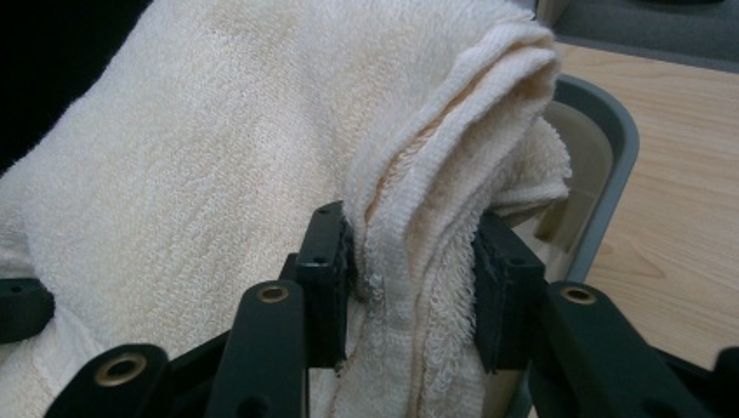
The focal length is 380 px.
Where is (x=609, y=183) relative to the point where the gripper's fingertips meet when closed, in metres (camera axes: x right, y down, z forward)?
(0.071, -0.015, 0.012)

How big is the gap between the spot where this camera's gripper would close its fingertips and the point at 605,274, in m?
0.144

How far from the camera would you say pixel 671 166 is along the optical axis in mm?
230

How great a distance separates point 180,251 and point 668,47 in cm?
153.7

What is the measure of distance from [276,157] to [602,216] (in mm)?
101

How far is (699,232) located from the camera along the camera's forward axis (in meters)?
0.201

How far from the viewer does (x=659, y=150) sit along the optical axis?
238 millimetres

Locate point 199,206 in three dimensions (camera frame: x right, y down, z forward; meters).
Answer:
(-0.050, -0.001, 0.111)

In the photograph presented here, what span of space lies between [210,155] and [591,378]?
0.108 m

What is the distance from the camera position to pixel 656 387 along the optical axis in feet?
0.163

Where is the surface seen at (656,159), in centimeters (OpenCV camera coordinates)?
(17.9, -3.1, 23.4)

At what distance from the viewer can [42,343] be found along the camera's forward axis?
0.136 metres

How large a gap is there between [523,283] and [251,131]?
0.085 metres

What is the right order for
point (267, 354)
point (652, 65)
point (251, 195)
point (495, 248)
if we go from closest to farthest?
1. point (267, 354)
2. point (495, 248)
3. point (251, 195)
4. point (652, 65)

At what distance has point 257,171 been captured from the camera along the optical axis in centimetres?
11.2

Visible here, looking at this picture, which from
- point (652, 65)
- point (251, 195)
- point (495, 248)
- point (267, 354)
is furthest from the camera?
point (652, 65)

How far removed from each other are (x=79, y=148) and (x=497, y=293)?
13.8 cm

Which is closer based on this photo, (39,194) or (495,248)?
(495,248)

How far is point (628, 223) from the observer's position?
21.1 centimetres

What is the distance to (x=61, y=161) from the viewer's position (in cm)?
12.6

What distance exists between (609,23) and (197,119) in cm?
158.6

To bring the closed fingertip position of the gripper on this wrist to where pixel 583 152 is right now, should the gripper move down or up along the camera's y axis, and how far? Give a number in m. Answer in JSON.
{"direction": "up", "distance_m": 0.031}

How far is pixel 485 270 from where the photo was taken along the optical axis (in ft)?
0.261

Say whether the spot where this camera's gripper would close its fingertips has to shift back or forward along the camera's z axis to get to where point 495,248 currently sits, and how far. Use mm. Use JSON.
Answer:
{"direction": "back", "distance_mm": 33}

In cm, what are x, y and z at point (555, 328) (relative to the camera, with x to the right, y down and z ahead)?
(3.2, 2.1, 6.5)

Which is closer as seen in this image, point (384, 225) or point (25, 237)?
point (384, 225)
